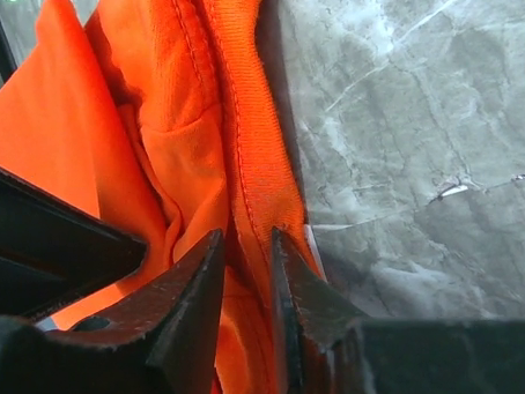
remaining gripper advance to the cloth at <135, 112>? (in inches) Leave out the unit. 2.2
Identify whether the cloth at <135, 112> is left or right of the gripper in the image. left
